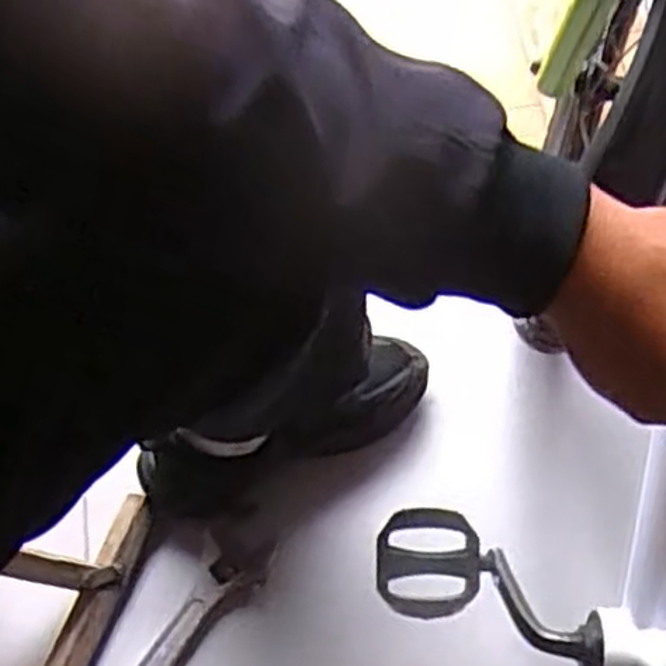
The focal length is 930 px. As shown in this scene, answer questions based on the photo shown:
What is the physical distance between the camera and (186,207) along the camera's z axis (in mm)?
384

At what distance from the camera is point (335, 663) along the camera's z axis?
31.99 inches

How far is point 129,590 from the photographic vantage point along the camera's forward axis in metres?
0.826

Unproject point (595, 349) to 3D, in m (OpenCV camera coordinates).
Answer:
(0.108, 0.007, 0.376)

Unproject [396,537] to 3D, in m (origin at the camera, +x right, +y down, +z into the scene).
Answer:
(0.047, 0.150, 0.668)

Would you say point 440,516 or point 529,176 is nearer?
point 529,176

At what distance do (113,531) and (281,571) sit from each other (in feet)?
0.508

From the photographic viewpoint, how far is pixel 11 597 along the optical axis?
78.2 centimetres

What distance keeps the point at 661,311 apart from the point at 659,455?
0.735 feet

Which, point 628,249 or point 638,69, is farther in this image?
point 638,69

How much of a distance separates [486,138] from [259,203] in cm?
9.2

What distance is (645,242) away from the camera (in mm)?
370

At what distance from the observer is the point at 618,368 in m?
0.378

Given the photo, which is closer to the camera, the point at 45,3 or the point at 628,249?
the point at 45,3

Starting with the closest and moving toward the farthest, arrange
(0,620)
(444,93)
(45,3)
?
(45,3) < (444,93) < (0,620)

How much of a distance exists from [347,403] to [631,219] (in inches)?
19.62

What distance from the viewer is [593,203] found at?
379mm

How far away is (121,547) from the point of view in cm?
83.1

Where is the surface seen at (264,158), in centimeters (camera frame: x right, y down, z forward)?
(-2.5, -6.5, 35.7)

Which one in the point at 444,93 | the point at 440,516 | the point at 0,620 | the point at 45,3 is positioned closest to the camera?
the point at 45,3

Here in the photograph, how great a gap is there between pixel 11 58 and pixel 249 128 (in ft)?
0.273

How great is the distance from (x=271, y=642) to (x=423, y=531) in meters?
0.236

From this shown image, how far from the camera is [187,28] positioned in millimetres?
342
